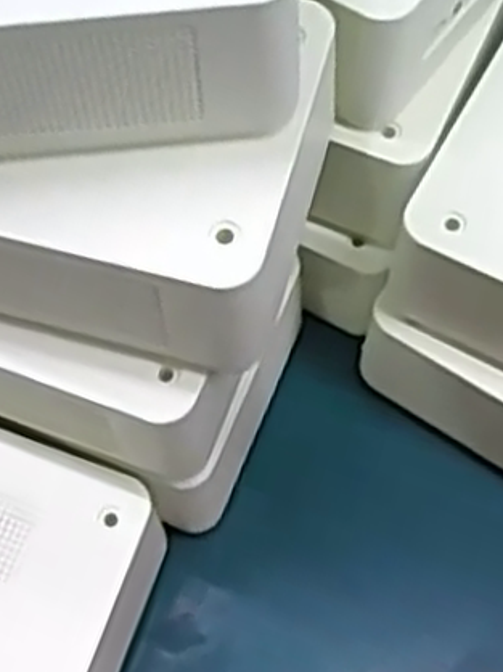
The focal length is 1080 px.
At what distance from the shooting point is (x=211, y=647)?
40.9 cm

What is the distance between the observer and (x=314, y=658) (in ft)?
1.362

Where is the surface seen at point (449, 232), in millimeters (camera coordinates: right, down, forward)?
(64, -34, 351)

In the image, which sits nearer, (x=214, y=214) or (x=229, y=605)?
(x=214, y=214)

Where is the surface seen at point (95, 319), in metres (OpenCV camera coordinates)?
(-0.046, -0.005, 0.315)

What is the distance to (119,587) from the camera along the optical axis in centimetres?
35.8

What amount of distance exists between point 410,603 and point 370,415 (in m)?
0.070

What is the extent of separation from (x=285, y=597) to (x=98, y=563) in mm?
88

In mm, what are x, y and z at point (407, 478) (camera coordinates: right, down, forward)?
(60, 54, 434)

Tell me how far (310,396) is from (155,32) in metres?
0.211

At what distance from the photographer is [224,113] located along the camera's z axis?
0.921 feet

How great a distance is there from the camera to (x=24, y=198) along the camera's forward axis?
0.291m

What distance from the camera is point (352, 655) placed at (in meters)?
0.417

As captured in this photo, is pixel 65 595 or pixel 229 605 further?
pixel 229 605

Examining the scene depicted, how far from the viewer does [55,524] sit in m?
0.368

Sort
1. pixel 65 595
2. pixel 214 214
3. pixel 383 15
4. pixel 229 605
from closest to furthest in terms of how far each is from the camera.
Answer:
pixel 214 214 < pixel 383 15 < pixel 65 595 < pixel 229 605

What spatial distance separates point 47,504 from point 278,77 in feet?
0.565

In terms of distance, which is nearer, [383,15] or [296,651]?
[383,15]

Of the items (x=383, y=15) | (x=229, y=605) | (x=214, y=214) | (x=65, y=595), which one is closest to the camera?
(x=214, y=214)

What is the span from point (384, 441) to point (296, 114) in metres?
0.179

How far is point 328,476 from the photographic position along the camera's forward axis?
43.2cm

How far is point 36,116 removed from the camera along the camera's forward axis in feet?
0.912

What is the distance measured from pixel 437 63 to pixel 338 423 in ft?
0.483
